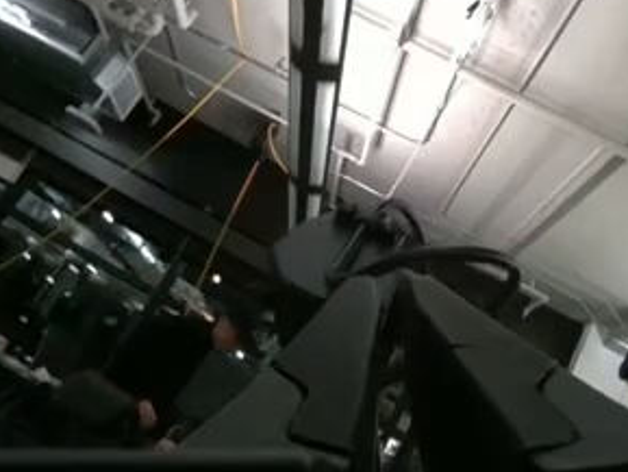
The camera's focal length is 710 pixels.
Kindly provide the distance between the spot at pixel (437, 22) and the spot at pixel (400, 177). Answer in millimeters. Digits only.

1310

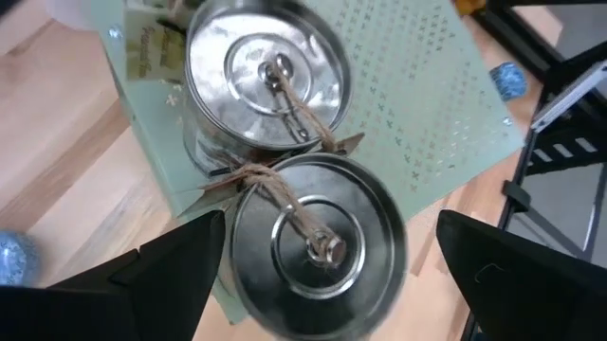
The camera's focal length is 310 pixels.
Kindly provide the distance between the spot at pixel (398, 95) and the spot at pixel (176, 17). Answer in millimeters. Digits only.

207

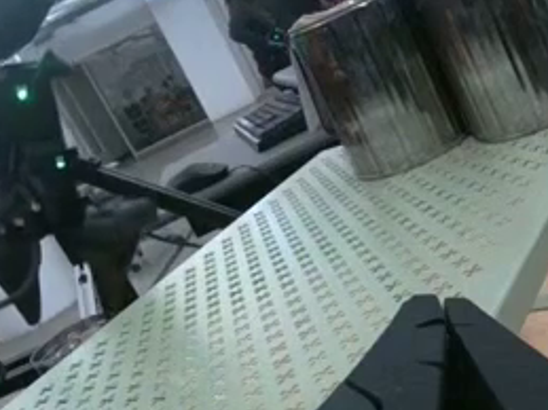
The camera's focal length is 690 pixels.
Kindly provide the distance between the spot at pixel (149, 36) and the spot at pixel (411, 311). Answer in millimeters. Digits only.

4406

